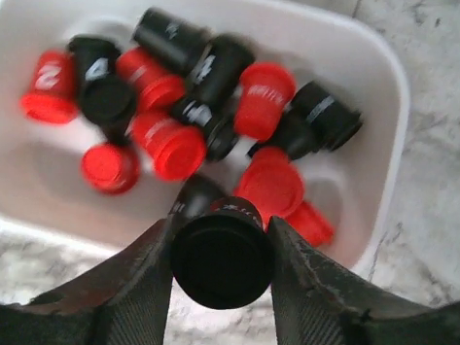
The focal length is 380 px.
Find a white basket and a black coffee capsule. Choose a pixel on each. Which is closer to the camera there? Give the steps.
White basket: at (15, 165), depth ≈ 25.3 cm
Black coffee capsule: at (222, 256), depth ≈ 12.6 cm
Compare the depths: 12.6 < 25.3
Answer: black coffee capsule
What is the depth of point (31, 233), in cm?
20.4
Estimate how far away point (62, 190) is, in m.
0.268
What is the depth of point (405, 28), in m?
0.283
